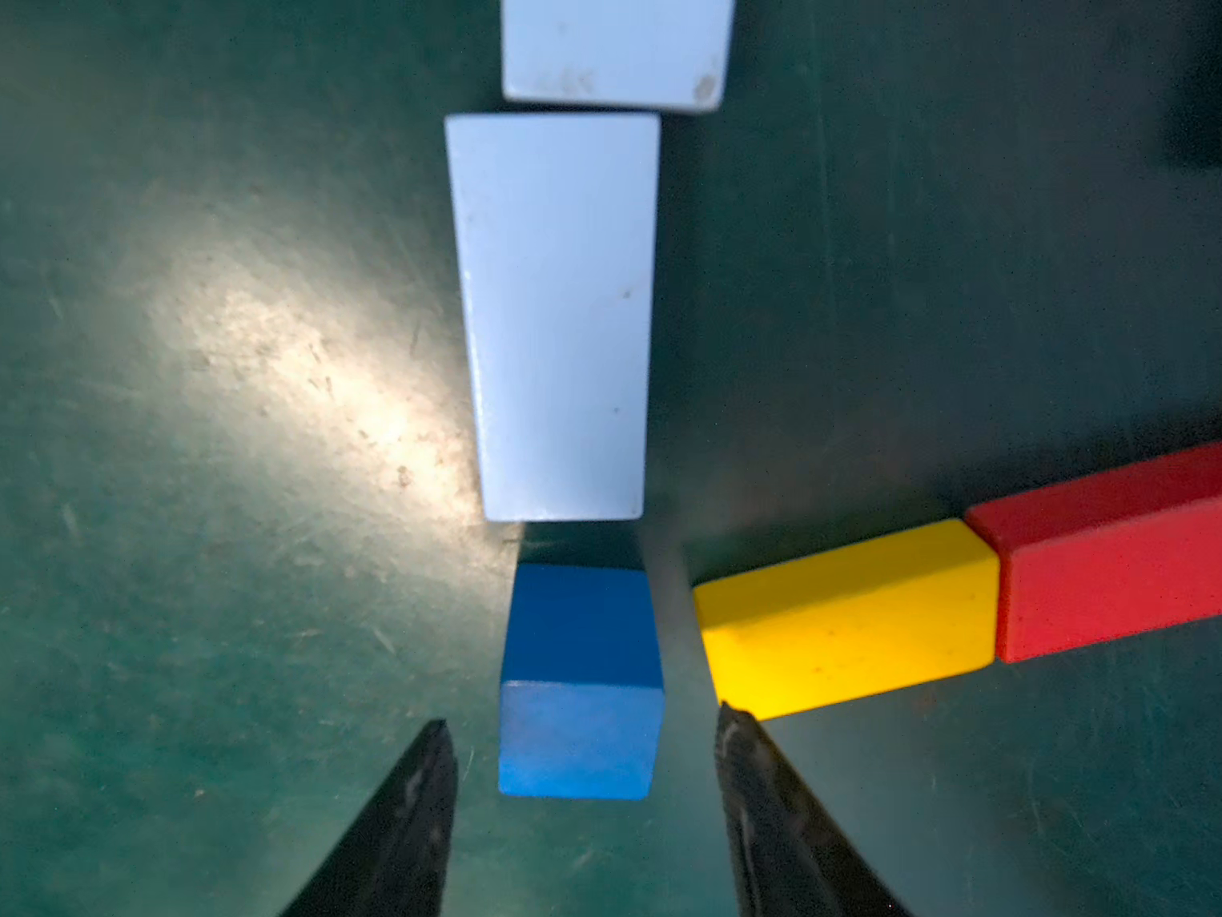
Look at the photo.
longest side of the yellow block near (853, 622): 2.3 inches.
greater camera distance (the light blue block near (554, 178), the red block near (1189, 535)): The red block.
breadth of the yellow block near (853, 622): 1.2 inches.
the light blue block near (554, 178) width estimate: 1.1 inches.
